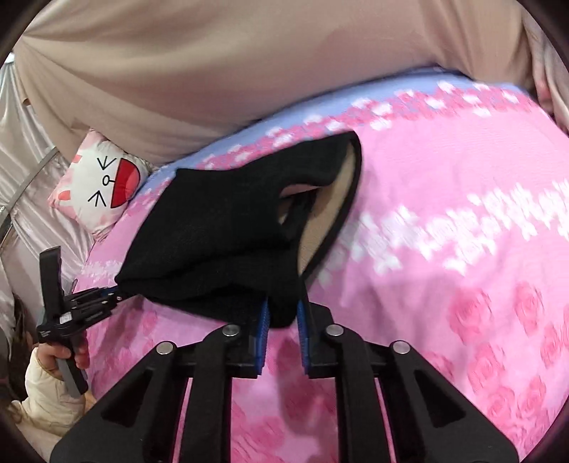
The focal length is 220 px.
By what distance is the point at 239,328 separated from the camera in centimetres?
7.9

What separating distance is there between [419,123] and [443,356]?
296 mm

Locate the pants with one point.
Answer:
(231,242)

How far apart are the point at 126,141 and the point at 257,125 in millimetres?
481

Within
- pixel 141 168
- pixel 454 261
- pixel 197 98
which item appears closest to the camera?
pixel 454 261

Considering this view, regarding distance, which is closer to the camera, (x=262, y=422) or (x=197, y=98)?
(x=262, y=422)

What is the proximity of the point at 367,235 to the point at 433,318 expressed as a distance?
0.296ft

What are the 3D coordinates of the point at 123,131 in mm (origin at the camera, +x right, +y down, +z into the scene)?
(-516, -338, 511)

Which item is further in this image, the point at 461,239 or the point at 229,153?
the point at 229,153

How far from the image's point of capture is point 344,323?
13.9cm

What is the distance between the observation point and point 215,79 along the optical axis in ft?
1.154

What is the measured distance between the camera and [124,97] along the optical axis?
38.4 cm

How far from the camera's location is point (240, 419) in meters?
0.121

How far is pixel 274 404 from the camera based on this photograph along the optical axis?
0.122 m

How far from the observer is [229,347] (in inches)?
2.76

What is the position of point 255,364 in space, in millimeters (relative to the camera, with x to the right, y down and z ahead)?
(-9, 44, 64)

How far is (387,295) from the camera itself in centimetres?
13.6

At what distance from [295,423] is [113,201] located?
0.856 metres
